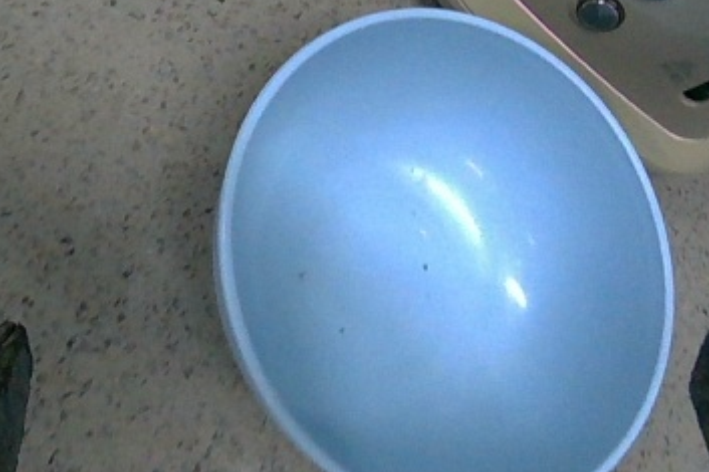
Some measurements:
Compute the distance between the fingertips and the blue bowl near x=448, y=264.
Answer: approx. 16.7 cm
